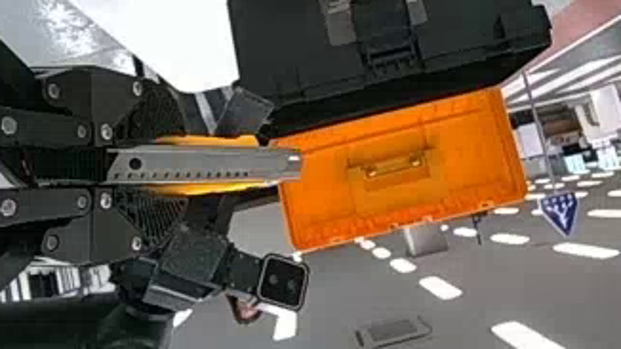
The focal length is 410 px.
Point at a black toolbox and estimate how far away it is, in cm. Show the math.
Position in the image: (404, 29)
Opposite edges: (241, 69), (528, 0)
Size in pixels = sqrt((528 - 241)^2 + (69 - 0)^2) = 295 px
True size: about 32.4 cm
Distance from the camera = focal length * true size / size in pixels = 410 * 32.4 / 295 = 45.0 cm
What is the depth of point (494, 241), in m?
7.449
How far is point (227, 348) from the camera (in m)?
5.018
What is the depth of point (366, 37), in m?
0.450
